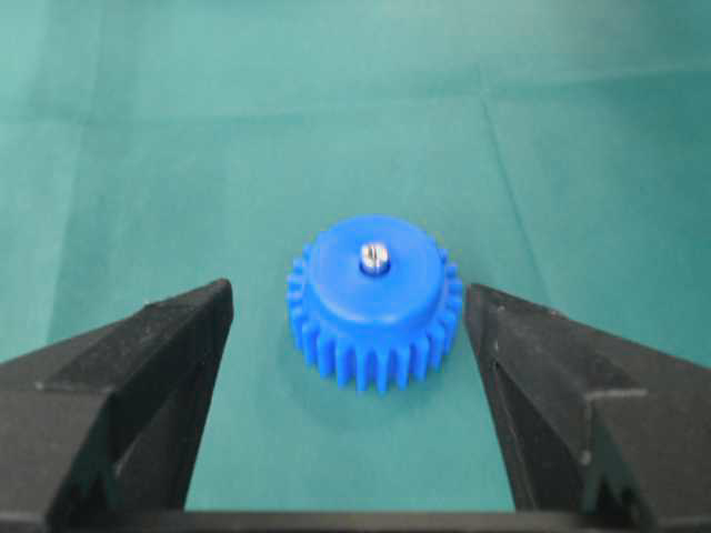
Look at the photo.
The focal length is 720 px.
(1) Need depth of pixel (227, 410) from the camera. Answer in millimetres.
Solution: 319 millimetres.
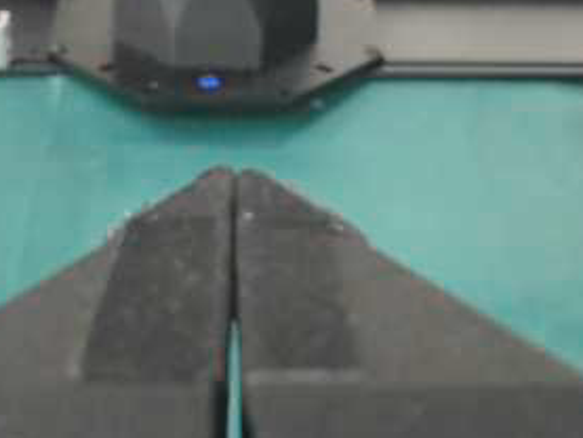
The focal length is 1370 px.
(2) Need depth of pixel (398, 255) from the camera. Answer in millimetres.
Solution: 662 millimetres.
